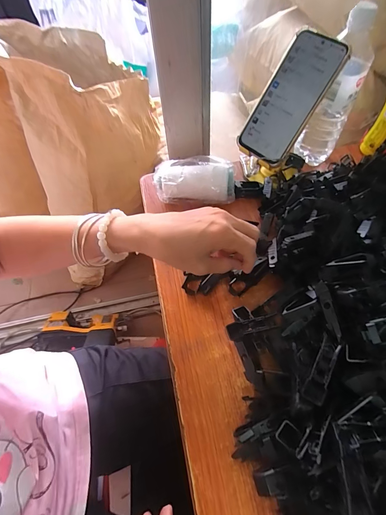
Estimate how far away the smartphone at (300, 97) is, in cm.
38.1
